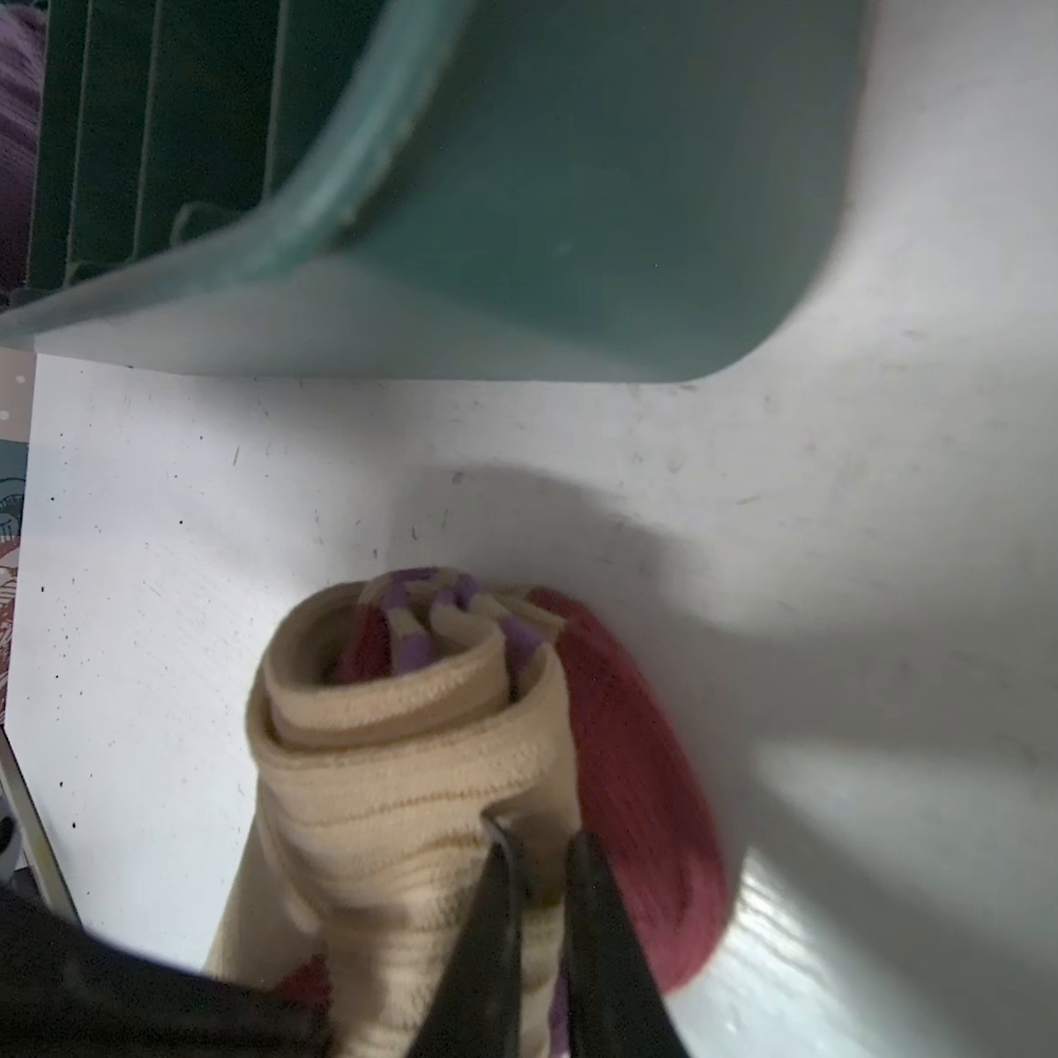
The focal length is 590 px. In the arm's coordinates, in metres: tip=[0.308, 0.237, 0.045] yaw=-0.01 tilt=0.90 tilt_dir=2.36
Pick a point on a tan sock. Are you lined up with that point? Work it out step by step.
Tan sock: pixel (390, 758)
Spot straight below the gripper: (535, 858)
Offset right in the image ≈ -0.013 m
Offset up in the image ≈ 0.016 m
Image right, in the arm's axes = (cos(yaw), sin(yaw)) = (cos(-0.01), sin(-0.01)) = (1.000, -0.010)
Image up, in the arm's axes = (-sin(yaw), cos(yaw)) = (0.010, 1.000)
Move = offset right * image right + offset up * image up = -0.013 * (1.000, -0.010) + 0.016 * (0.010, 1.000) = (-0.013, 0.016) m
Goal = tip + move = (0.308, 0.237) + (-0.013, 0.016) = (0.295, 0.253) m
Length of the move = sqrt((-0.013)^2 + 0.016^2) = 0.021 m
Lined up (within 0.02 m)? 0.021 >= 0.02, so no
